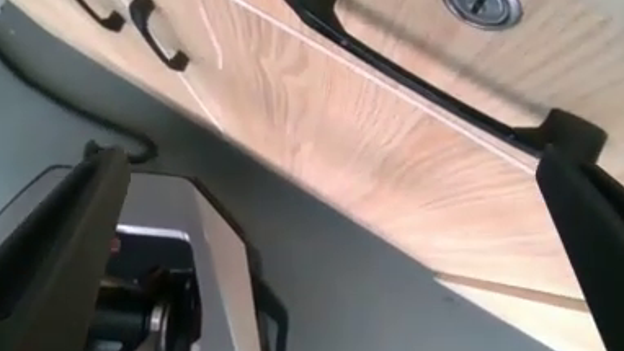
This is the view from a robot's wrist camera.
farther target (the round lock at pixel x=482, y=0, the surface at x=157, y=348): surface at x=157, y=348
farther target (the surface at x=358, y=338, the surface at x=585, y=75): surface at x=358, y=338
farther target (the surface at x=621, y=159, the surface at x=110, y=311): surface at x=110, y=311
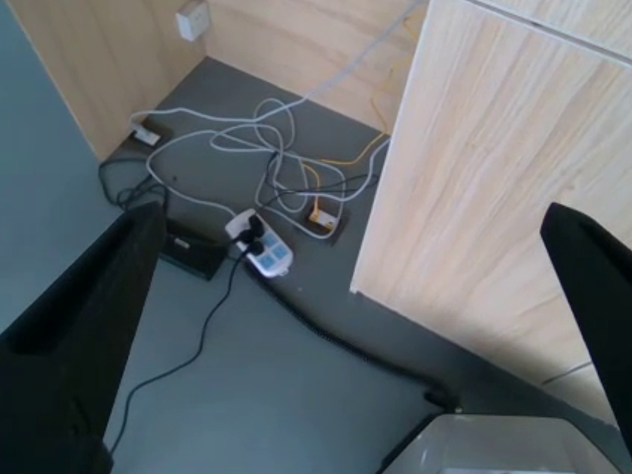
farther target (the surface at x=525, y=154, the surface at x=285, y=316): surface at x=285, y=316
farther target (the surface at x=452, y=450, the surface at x=397, y=79): surface at x=397, y=79
farther target (the white power strip at pixel x=267, y=258, the surface at x=577, y=125): white power strip at pixel x=267, y=258
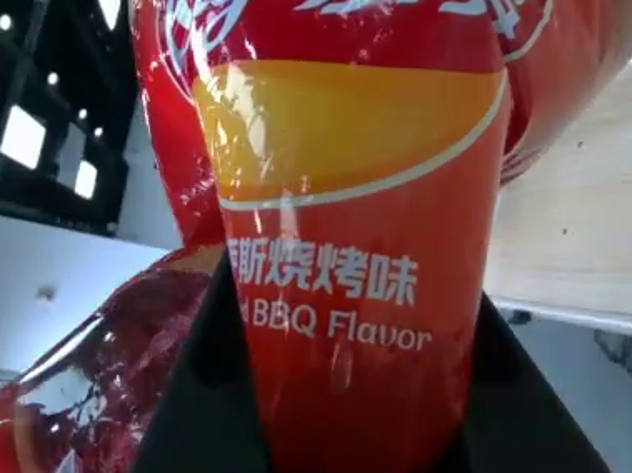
farther target (the surface at x=411, y=162, the surface at x=159, y=315): surface at x=159, y=315
